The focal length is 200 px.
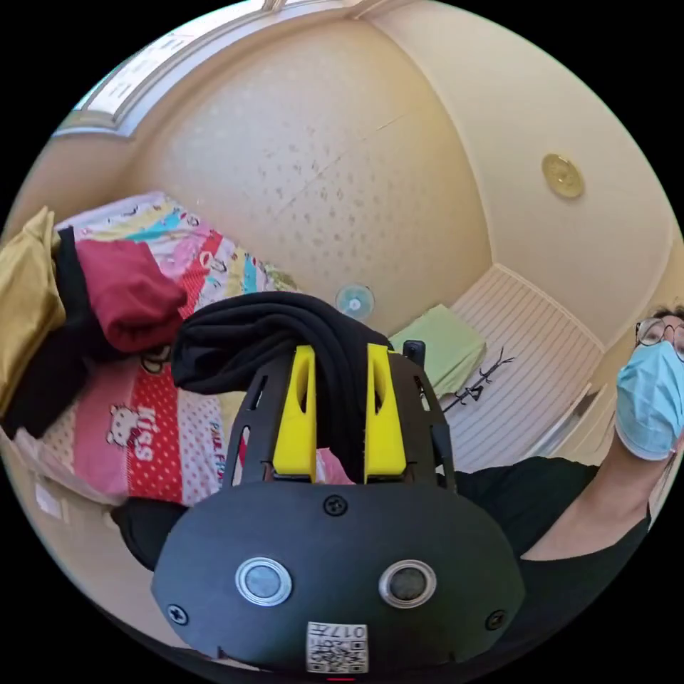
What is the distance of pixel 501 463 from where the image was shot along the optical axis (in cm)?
164.7

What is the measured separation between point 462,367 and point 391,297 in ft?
3.738

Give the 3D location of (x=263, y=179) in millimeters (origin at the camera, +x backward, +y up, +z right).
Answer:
(-1041, 1199, -579)

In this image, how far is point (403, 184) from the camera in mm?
1388

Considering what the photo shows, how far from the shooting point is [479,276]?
2.466 m

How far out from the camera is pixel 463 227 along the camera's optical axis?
1.866m

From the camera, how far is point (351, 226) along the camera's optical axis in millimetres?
1521

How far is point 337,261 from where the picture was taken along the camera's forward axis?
66.41 inches

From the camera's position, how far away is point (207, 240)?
93.0 cm

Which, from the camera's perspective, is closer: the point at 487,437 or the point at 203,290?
the point at 203,290

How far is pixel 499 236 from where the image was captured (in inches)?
75.64

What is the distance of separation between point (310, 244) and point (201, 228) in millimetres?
840

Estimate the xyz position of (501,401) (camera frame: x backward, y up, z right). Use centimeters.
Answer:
(-186.7, -60.4, 181.9)

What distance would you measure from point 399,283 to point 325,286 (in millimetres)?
845

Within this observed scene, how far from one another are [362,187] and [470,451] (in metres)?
2.921

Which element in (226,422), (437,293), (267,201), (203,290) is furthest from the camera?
(437,293)

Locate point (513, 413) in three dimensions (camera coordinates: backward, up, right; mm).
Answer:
(-1744, -732, 1919)

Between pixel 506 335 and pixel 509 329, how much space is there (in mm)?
88

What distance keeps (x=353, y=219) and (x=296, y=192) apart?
0.531m

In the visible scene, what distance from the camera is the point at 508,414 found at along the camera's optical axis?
1779mm

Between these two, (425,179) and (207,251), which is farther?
(425,179)

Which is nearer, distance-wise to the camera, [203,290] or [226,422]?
[226,422]

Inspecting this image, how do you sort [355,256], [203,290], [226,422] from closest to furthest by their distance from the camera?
[226,422], [203,290], [355,256]
